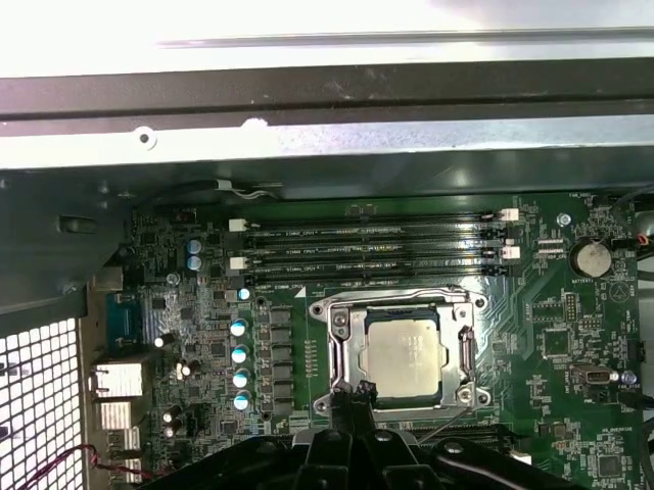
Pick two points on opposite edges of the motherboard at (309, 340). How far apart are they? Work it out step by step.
Real size ≈ 30.6 cm
Edge pixels: (108, 340), (639, 340)
Size in the image = 639 - 108 = 531 px
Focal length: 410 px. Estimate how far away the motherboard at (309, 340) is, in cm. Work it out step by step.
Distance from the camera = focal length * real size / size in the image = 410 * 30.6 / 531 = 23.6 cm
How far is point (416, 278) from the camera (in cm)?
23.5
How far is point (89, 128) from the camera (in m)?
0.083
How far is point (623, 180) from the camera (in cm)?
21.4
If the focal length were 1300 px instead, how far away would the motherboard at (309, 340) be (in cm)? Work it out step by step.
Distance from the camera = focal length * real size / size in the image = 1300 * 30.6 / 531 = 74.9 cm
